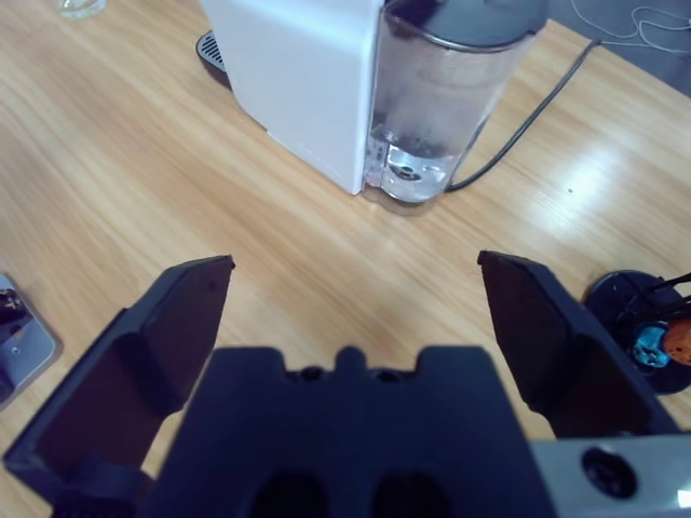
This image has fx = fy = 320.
**am i right that the tank at <443, 97> is further from camera than the spot at pixel <298, 138>**
No

**distance camera the spot at pixel <219, 175>**
12.8 inches.

**Which lies at a shorter distance from the camera: the spot at pixel <127, 254> or the spot at pixel <462, 377>?**
The spot at pixel <462, 377> is closer.

**Determine the distance from the spot at pixel <219, 175> to the tank at <443, 97>.**
9.1 inches

**Depth estimate for the spot at pixel <588, 302>, please.**
It's 11.2 inches away.

**How far into the scene is the spot at pixel <43, 149>, counting from the camera?**
Maybe 12.9 inches.

